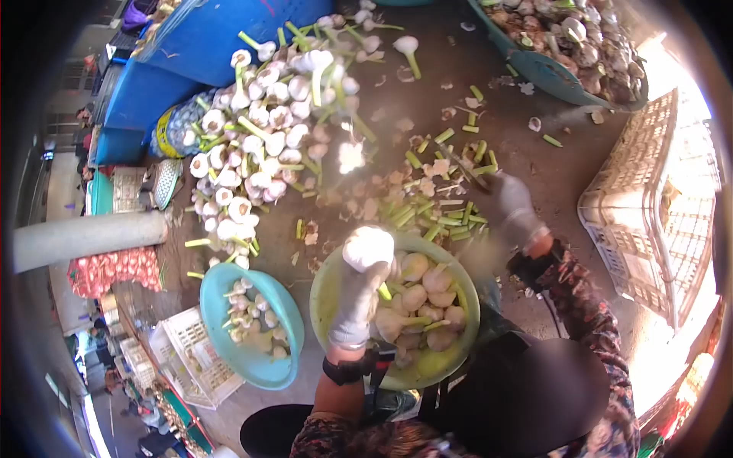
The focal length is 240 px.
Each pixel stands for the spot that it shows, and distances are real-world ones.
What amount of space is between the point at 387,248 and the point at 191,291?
3.096 ft

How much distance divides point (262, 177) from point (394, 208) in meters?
0.333

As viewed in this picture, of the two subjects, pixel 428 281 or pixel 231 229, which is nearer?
pixel 428 281

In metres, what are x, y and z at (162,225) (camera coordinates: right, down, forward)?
(-0.941, -0.079, 0.733)

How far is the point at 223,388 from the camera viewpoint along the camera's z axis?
0.577 metres

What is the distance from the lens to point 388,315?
1.441ft

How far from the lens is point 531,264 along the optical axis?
29.6cm

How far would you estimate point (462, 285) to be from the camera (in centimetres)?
40.8

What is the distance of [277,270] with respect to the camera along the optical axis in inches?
26.22

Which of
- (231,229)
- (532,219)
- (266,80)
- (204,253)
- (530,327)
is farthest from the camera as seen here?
(204,253)

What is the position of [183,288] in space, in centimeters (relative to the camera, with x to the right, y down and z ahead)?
(-86.3, 20.7, 79.7)

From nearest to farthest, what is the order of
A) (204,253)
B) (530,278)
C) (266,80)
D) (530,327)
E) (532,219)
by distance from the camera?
(532,219)
(530,278)
(266,80)
(530,327)
(204,253)

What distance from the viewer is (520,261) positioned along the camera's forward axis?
310 millimetres

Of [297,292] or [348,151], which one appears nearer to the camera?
[348,151]

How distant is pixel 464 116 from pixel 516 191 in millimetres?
285

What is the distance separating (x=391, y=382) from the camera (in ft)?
1.518

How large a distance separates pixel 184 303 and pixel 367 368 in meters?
1.230

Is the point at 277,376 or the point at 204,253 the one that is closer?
the point at 277,376

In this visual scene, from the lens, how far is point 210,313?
0.623m

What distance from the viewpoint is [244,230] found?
0.602 m

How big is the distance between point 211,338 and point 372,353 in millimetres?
672

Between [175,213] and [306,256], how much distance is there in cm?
71.6

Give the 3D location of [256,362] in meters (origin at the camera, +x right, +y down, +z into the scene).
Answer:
(-0.390, 0.398, 0.642)
